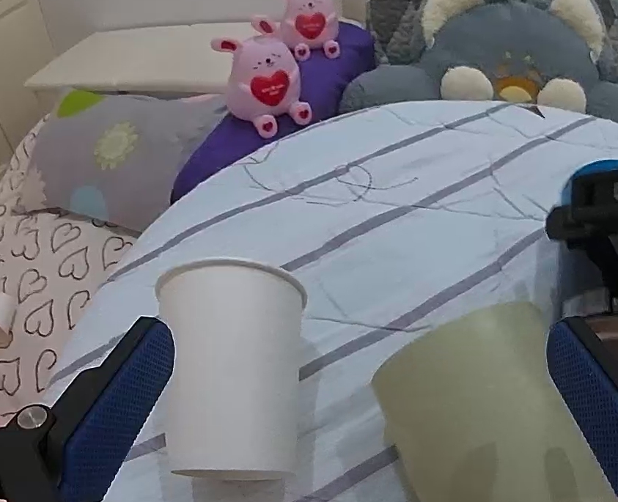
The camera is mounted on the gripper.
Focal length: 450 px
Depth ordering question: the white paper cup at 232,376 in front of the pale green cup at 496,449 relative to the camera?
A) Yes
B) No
B) No

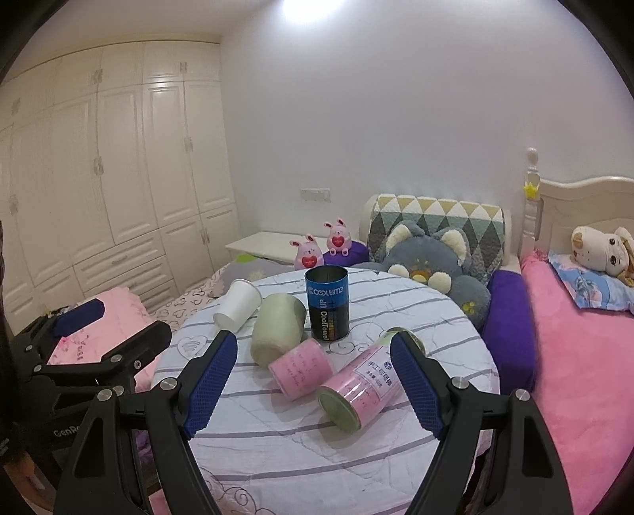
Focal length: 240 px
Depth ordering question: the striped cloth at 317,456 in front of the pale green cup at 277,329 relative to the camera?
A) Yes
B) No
A) Yes

